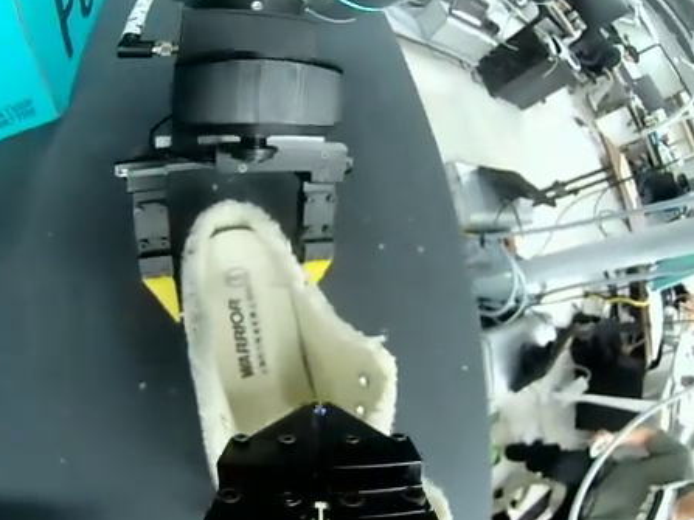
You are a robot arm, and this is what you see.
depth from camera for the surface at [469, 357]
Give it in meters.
0.317 meters
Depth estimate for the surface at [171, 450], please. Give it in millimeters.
176 millimeters
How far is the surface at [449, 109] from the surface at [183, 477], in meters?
1.854 meters
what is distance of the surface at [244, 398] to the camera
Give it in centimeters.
19.1 centimeters
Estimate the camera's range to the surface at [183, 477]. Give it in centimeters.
17.4 centimeters
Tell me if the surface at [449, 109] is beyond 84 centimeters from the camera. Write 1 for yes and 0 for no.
1
